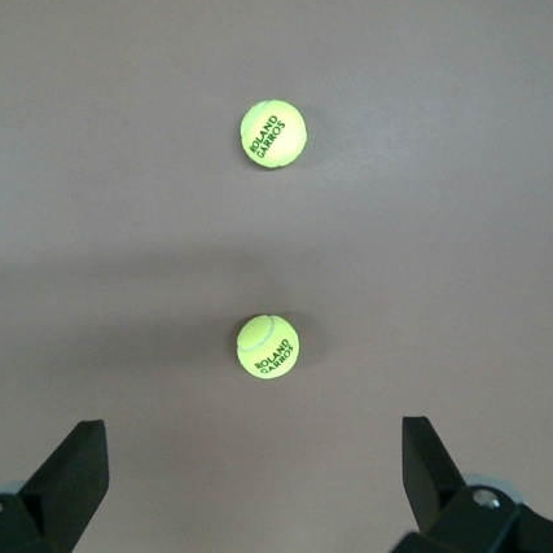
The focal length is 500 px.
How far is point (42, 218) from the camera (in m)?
0.560
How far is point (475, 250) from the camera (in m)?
0.567
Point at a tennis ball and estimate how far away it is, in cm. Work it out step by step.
Pixel: (266, 342)
Edge pixels: (268, 315), (268, 378)
Size in pixels = 378 - 315 = 63 px
True size: about 6.6 cm
Distance from the camera = focal length * true size / size in pixels = 500 * 6.6 / 63 = 52.4 cm
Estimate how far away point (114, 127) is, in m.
0.550
